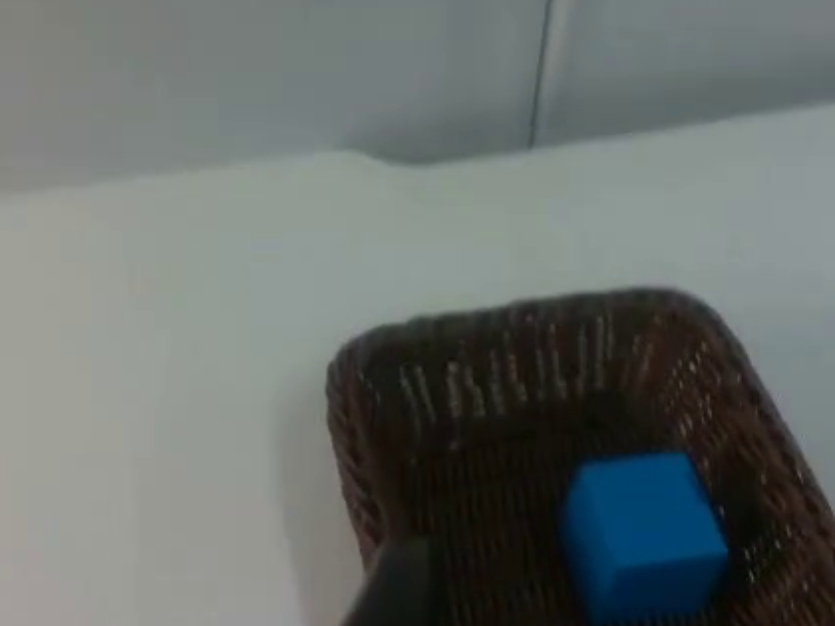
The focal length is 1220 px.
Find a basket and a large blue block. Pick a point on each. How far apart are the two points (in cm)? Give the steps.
Basket: pixel (370, 422), depth ≈ 55.5 cm
Large blue block: pixel (643, 533), depth ≈ 49.9 cm
Offset in the image plane ≈ 12.0 cm
Depth offset = 55.5 - 49.9 = 5.6 cm
Straight-line distance = sqrt(offset in the image plane^2 + depth offset^2) = sqrt(12.0^2 + 5.6^2) = 13.2 cm
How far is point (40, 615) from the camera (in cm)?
54.0
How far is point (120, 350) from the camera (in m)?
0.65
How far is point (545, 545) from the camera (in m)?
0.56
